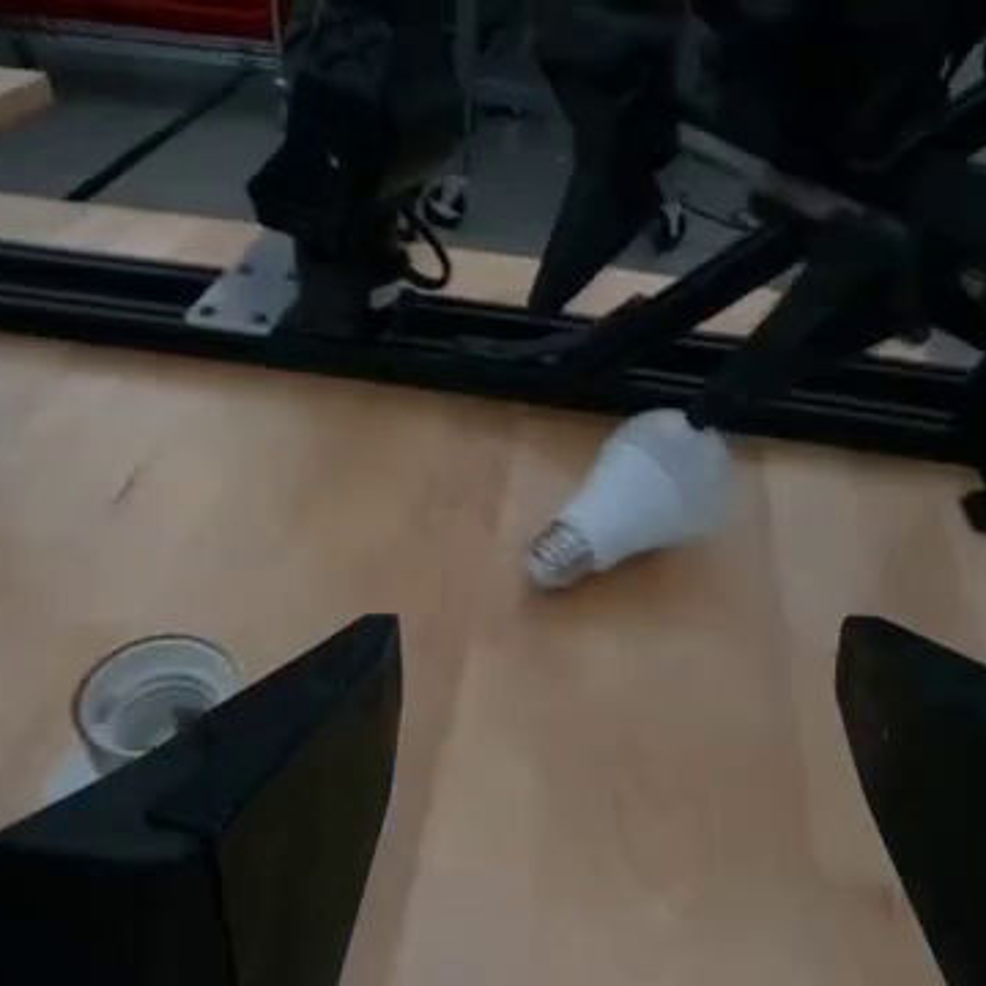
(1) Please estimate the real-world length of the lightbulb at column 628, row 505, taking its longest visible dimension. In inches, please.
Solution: 3.3 inches
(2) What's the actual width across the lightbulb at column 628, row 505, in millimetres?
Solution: 49 millimetres
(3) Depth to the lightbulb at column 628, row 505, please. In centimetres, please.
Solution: 37.5 centimetres
